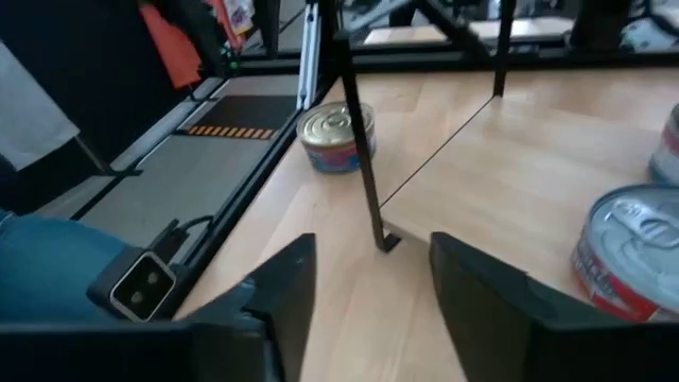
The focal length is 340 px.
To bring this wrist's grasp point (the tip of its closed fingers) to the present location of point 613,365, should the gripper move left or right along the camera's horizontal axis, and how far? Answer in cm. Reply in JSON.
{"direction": "right", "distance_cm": 2.5}

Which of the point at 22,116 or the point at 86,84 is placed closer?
the point at 22,116

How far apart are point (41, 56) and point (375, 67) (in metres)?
1.914

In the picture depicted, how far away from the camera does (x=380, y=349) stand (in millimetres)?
235

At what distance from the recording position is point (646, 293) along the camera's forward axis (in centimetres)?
15.9

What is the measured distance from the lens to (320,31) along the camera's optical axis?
51.1 cm

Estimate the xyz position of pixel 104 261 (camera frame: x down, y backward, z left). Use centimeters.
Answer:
(5.8, -27.9, 19.0)

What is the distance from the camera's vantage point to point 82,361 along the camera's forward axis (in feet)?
0.119

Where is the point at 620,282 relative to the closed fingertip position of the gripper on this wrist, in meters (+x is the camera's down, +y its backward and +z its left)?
(0.026, -0.057, -0.127)

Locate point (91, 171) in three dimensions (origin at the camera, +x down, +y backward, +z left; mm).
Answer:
(-111, -2005, 1440)

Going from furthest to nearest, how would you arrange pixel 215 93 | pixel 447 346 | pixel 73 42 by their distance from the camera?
pixel 215 93 → pixel 73 42 → pixel 447 346

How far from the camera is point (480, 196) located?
0.258m

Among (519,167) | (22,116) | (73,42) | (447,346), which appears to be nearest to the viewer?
(447,346)

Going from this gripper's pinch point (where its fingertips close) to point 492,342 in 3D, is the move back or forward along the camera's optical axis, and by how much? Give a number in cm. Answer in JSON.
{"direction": "back", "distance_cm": 3.9}

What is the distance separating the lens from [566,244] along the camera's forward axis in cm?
21.6

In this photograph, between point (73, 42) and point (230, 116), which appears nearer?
point (73, 42)

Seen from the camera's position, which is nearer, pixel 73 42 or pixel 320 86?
pixel 320 86

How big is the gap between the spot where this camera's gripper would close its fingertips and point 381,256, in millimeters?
188

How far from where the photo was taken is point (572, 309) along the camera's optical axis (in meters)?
0.061

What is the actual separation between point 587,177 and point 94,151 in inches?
91.22

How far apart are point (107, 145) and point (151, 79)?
495 millimetres

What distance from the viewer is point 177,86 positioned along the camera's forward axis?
225.4cm

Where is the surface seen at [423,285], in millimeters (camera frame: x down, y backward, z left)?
(73, -264, -66)

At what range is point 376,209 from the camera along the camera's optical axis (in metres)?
0.260

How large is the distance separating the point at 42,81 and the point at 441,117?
80.95 inches

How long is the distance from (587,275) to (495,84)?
0.227 meters

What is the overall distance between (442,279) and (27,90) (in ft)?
6.967
